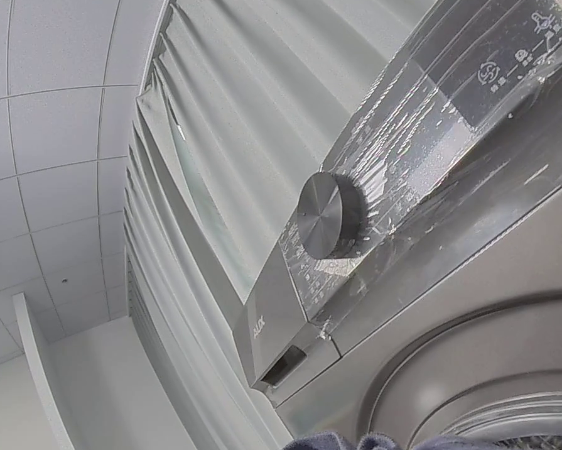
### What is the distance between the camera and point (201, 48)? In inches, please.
approximately 63.3 in

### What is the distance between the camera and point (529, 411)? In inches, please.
approximately 5.0 in

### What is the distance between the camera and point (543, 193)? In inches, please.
approximately 4.5 in

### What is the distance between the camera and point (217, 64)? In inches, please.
approximately 58.9 in

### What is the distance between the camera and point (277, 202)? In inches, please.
approximately 48.0 in

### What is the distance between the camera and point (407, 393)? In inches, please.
approximately 8.2 in

